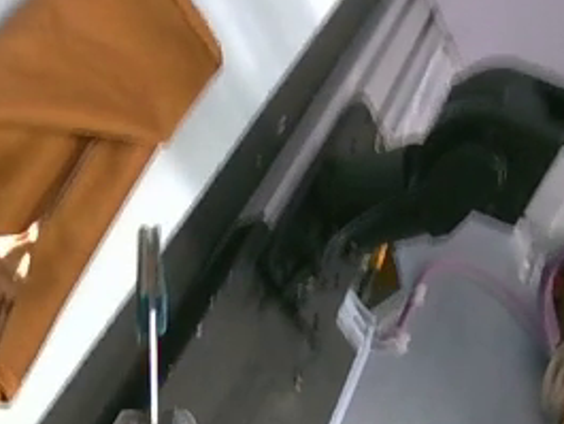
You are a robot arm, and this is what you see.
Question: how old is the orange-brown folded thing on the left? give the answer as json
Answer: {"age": null, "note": "can't tell from the photo"}

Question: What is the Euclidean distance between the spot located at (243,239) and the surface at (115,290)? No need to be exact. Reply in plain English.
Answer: Between the spot located at (243,239) and the surface at (115,290), the distance is 11 cm.

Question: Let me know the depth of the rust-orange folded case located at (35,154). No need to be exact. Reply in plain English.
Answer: The rust-orange folded case located at (35,154) sits 35 cm from the camera.

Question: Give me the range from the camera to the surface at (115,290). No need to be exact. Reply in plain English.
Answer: The range from the camera to the surface at (115,290) is 39 cm.

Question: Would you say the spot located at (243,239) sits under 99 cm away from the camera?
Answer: Yes

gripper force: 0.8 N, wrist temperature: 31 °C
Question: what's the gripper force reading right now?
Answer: 0.8 N

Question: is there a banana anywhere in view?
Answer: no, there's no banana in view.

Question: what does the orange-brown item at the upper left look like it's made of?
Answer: fabric or leather

